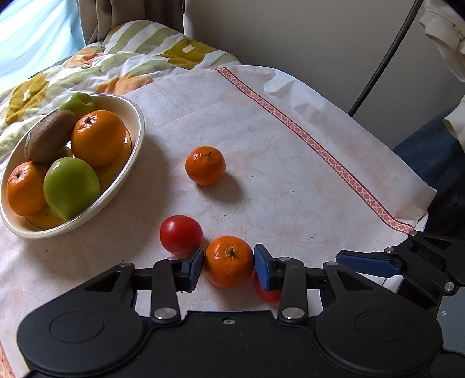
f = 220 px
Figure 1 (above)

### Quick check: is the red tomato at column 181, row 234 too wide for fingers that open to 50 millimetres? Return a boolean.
false

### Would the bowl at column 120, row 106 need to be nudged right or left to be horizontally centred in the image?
right

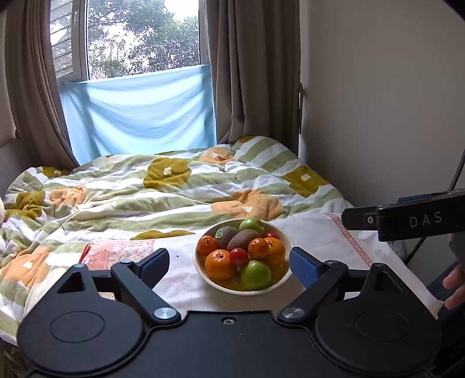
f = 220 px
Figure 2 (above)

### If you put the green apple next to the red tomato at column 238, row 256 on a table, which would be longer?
green apple

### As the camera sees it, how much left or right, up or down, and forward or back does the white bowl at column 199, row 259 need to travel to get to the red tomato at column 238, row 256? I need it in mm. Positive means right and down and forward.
[71, -17, -43]

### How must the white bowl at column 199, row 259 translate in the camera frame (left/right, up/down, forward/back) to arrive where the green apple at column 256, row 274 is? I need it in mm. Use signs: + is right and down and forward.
[99, 10, -62]

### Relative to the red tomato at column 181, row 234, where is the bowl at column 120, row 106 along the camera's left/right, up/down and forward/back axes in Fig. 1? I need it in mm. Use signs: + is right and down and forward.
[-95, -139, 61]

